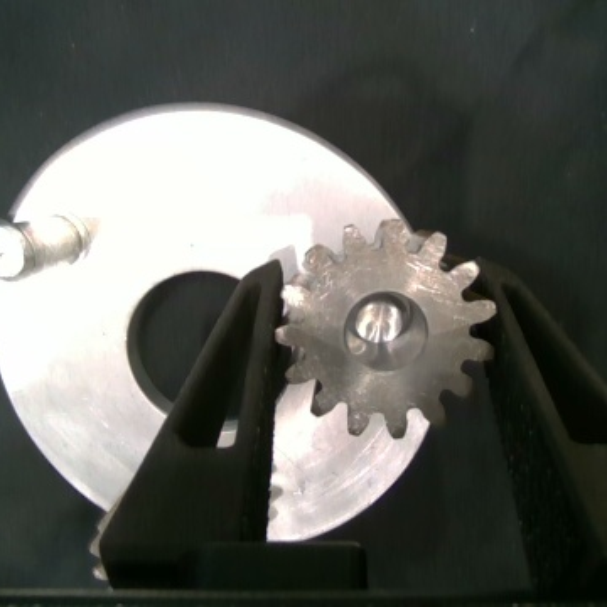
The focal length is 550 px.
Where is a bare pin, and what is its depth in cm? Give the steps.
Location: (31, 248)
Endpoints: (35, 219), (43, 269)
Size in pixels = √((43 - 35)² + (269 - 219)²) = 51 px
Real size ≈ 1.3 cm
Distance = focal length × real size / size in pixels = 550 × 1.3 / 51 = 14.0 cm
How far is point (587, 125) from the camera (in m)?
0.14
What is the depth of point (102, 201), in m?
0.15
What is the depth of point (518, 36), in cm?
13.7
